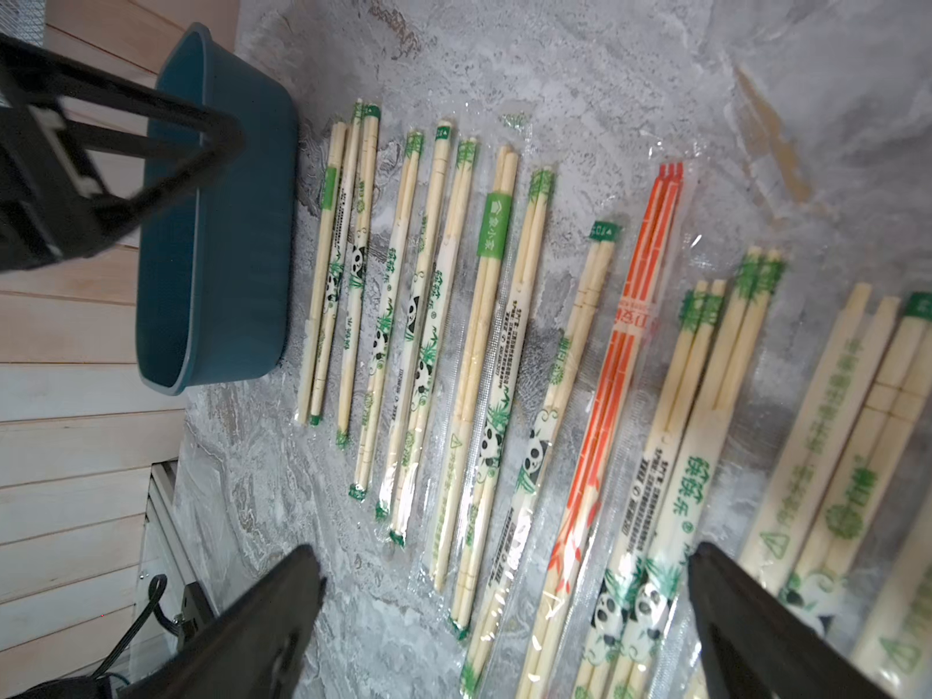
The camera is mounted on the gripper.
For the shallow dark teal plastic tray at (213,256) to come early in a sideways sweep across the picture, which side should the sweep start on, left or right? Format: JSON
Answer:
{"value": "left"}
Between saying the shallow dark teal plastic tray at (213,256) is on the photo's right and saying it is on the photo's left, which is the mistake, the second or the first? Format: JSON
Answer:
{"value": "the first"}
